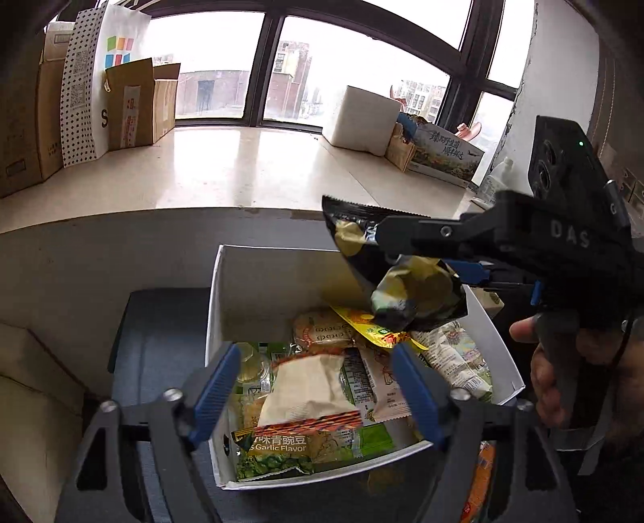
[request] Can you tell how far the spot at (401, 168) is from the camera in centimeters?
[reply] 57.1cm.
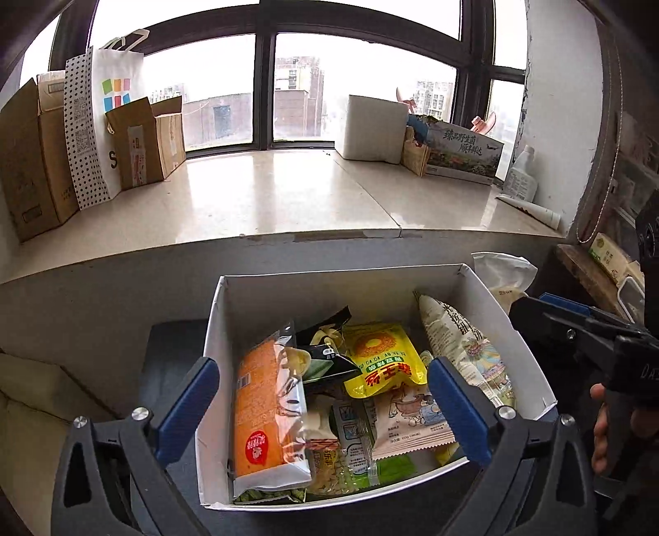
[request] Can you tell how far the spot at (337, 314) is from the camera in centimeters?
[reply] 27.5cm.
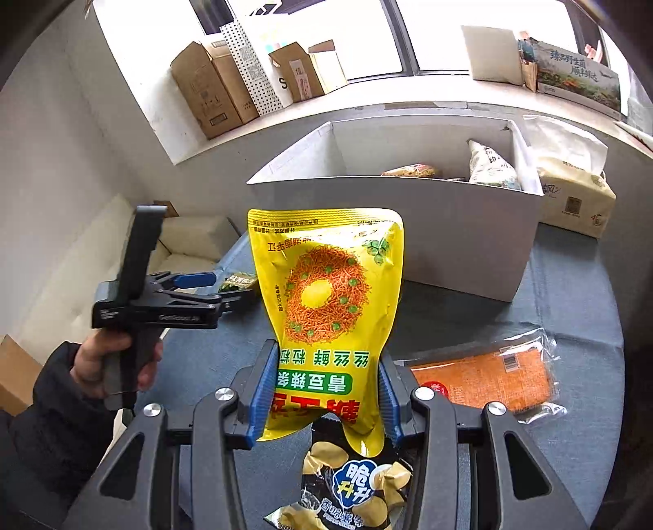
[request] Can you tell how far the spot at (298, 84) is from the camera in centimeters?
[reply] 62.3cm.
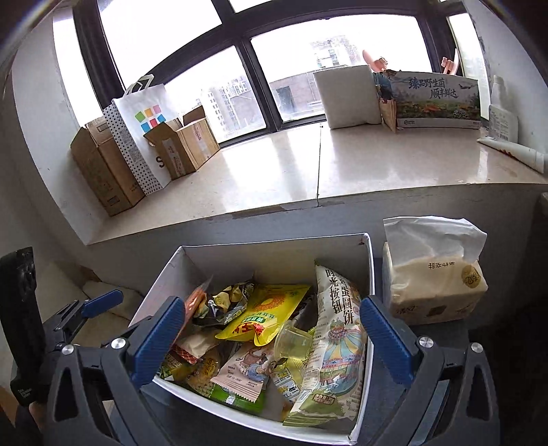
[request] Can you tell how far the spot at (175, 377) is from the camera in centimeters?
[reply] 21.3cm.
